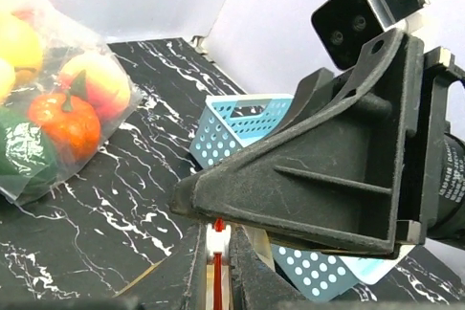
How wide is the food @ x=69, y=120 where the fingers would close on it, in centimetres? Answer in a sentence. The width across the food @ x=69, y=120 works out to 7.5 cm.
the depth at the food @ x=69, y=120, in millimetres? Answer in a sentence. The food @ x=69, y=120 appears at a camera distance of 383 mm.
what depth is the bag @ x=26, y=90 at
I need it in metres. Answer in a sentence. Seen from the camera, the bag @ x=26, y=90 lies at a depth of 0.377 m.
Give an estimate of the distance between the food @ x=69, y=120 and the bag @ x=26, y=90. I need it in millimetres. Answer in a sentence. Taking depth into account, the food @ x=69, y=120 and the bag @ x=26, y=90 are 52 mm apart.
